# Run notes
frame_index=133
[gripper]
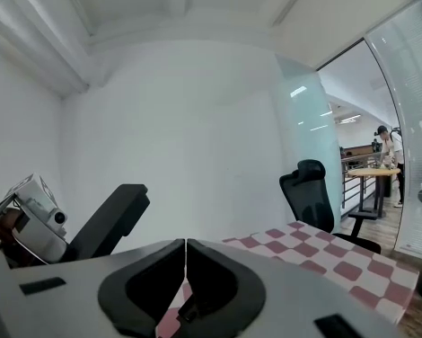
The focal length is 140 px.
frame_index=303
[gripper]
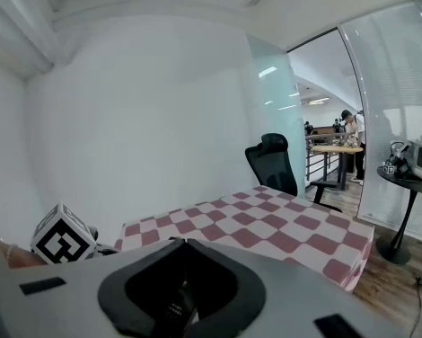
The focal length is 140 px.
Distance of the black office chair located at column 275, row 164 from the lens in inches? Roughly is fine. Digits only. 47
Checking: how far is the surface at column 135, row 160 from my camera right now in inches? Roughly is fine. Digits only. 40
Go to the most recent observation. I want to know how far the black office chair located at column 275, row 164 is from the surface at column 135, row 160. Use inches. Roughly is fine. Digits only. 47
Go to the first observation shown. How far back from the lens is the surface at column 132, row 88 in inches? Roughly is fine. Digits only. 40
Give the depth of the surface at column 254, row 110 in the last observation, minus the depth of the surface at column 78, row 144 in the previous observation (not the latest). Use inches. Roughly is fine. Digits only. 23
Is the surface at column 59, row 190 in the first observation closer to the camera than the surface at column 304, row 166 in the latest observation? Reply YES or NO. YES
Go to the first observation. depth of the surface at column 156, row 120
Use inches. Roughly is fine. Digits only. 42
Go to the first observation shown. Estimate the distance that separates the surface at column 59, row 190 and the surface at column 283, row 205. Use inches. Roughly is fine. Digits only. 88
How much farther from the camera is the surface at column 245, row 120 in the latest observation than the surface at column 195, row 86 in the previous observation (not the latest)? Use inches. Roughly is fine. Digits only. 11
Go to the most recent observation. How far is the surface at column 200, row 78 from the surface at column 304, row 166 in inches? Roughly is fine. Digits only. 76
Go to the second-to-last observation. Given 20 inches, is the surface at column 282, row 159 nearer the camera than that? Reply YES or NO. NO
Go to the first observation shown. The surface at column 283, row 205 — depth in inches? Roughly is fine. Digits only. 53
